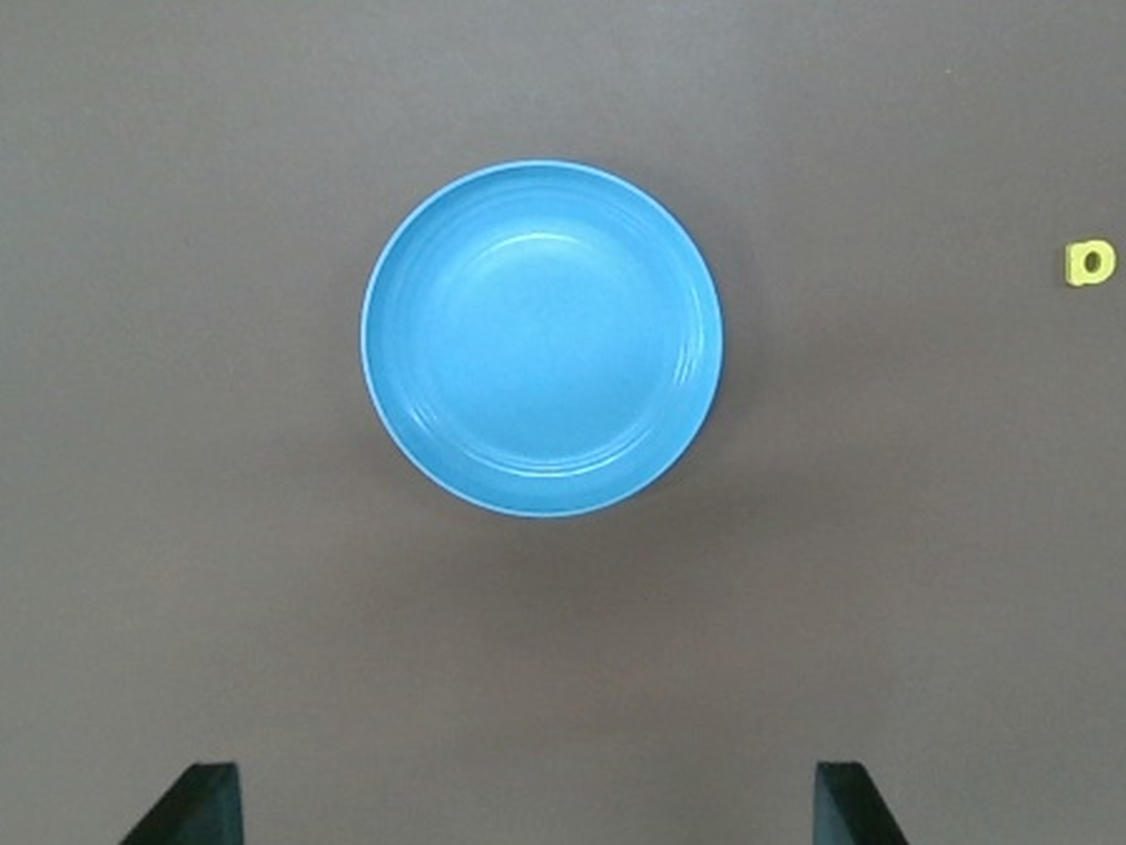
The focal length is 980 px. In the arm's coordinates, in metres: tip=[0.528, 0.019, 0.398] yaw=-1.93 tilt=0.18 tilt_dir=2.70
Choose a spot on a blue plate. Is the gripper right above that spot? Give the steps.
Blue plate: pixel (542, 329)
Where the gripper would land: (583, 340)
Offset right in the image: about -0.023 m
Offset up in the image: about 0.007 m
Image right, in the arm's axes = (cos(yaw), sin(yaw)) = (cos(-1.93), sin(-1.93)) = (-0.352, -0.936)
Image up, in the arm's axes = (-sin(yaw), cos(yaw)) = (0.936, -0.352)
Move = offset right * image right + offset up * image up = -0.023 * (-0.352, -0.936) + 0.007 * (0.936, -0.352) = (0.015, 0.019) m
Goal = tip + move = (0.528, 0.019) + (0.015, 0.019) = (0.543, 0.038) m
Distance to move = sqrt(0.015^2 + 0.019^2) = 0.024 m
Lined up (within 0.02 m)? 0.024 >= 0.02, so no
